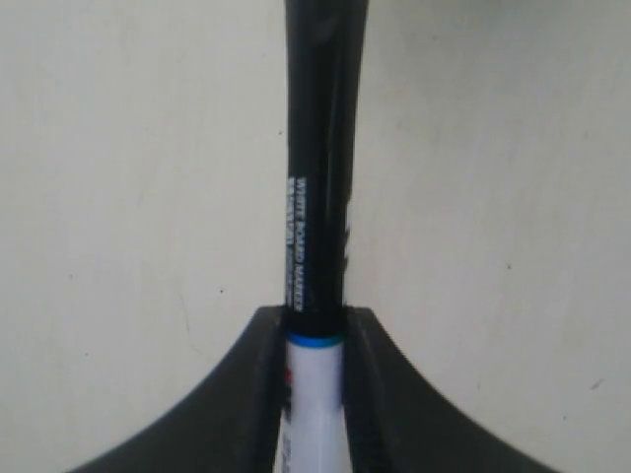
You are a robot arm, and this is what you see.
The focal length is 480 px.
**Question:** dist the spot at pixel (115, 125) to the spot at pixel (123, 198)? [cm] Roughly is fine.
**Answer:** I'd say 3 centimetres.

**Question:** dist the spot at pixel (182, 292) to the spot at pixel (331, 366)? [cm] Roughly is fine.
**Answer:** I'd say 12 centimetres.

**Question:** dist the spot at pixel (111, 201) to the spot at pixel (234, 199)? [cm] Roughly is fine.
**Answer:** I'd say 6 centimetres.

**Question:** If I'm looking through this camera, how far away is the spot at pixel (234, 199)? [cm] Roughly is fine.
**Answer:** Roughly 18 centimetres.

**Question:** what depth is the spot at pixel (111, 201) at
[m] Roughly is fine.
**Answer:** Its depth is about 0.21 metres.

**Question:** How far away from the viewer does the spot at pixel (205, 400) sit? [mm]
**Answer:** About 76 millimetres.

